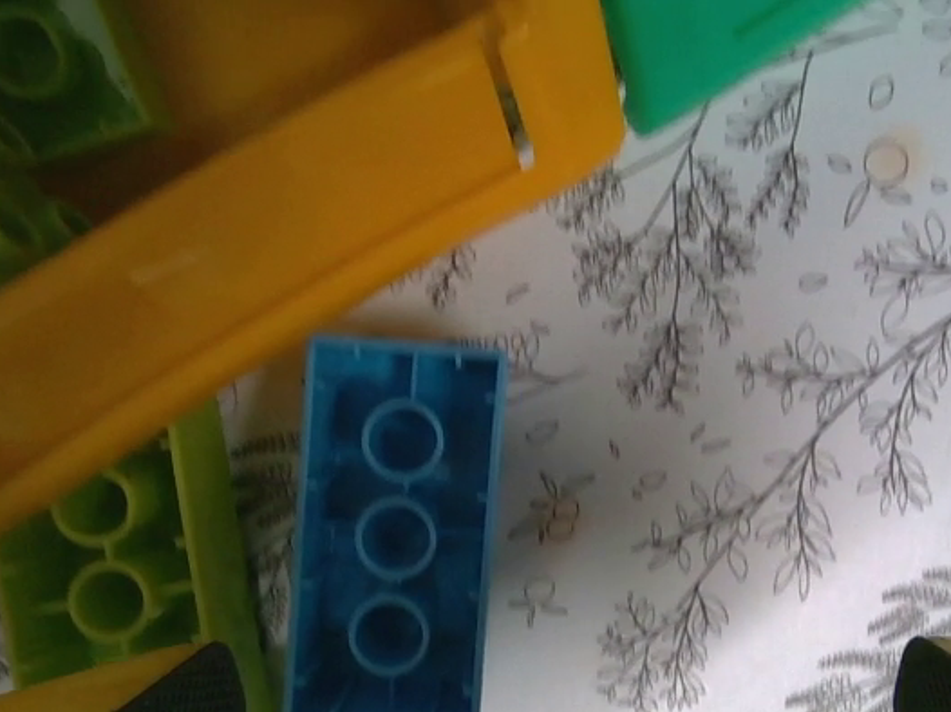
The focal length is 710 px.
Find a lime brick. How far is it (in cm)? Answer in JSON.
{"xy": [94, 590], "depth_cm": 11.5}
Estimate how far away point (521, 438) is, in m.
0.14
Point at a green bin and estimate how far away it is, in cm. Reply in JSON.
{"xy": [729, 28], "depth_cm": 10.2}
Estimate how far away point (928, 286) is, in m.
0.14
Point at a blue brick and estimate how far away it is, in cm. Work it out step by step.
Location: (396, 532)
Edges: (296, 531), (489, 545)
Size in pixels = sqrt((489 - 296)^2 + (545 - 531)^2) = 194 px
Real size: about 3.1 cm
Distance = focal length * real size / size in pixels = 710 * 3.1 / 194 = 11.3 cm
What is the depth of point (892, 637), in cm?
14.2
